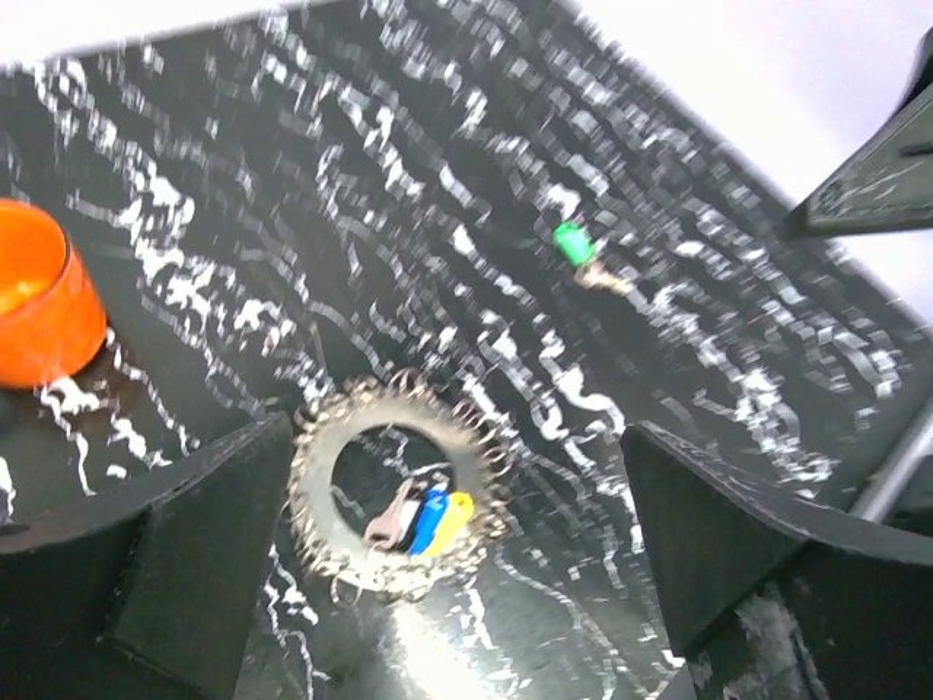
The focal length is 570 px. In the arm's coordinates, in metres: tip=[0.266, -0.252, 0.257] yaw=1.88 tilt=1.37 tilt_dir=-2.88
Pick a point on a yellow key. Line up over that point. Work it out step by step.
Yellow key: at (461, 506)
Going straight down, the gripper lands at: (373, 567)
Error right in the picture ≈ 0.057 m
Error up in the picture ≈ 0.043 m
Picture right, in the arm's axes = (cos(yaw), sin(yaw)) = (cos(1.88), sin(1.88)) = (-0.304, 0.953)
Picture up, in the arm's axes = (-sin(yaw), cos(yaw)) = (-0.953, -0.304)
Move = error right × picture right + error up × picture up = 0.057 × (-0.304, 0.953) + 0.043 × (-0.953, -0.304) = (-0.058, 0.041) m
Goal = tip + move = (0.266, -0.252) + (-0.058, 0.041) = (0.208, -0.211) m
Length of the move = √((-0.058)² + 0.041²) = 0.071 m
Lined up before moving (within 0.02 m)? 0.071 ≥ 0.02, so no
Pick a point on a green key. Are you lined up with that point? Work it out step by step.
Green key: at (572, 239)
Going straight down, the gripper lands at: (373, 567)
Error right in the picture ≈ 0.162 m
Error up in the picture ≈ 0.302 m
Picture right, in the arm's axes = (cos(yaw), sin(yaw)) = (cos(1.88), sin(1.88)) = (-0.304, 0.953)
Picture up, in the arm's axes = (-sin(yaw), cos(yaw)) = (-0.953, -0.304)
Move = error right × picture right + error up × picture up = 0.162 × (-0.304, 0.953) + 0.302 × (-0.953, -0.304) = (-0.337, 0.063) m
Goal = tip + move = (0.266, -0.252) + (-0.337, 0.063) = (-0.071, -0.189) m
Length of the move = √((-0.337)² + 0.063²) = 0.343 m
Lined up (within 0.02 m)? 0.343 ≥ 0.02, so no
